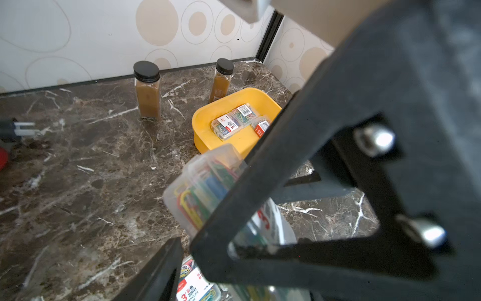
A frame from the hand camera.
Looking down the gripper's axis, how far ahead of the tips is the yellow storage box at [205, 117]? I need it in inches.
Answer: The remaining forward travel before the fingers are even with the yellow storage box at [205, 117] is 12.2 in.
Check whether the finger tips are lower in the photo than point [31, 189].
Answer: Yes.
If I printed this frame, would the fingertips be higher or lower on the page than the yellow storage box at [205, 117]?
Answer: In the frame, the fingertips appear lower than the yellow storage box at [205, 117].
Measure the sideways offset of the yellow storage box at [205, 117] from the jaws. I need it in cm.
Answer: The lateral offset of the yellow storage box at [205, 117] from the gripper fingertips is 7.5 cm to the left.
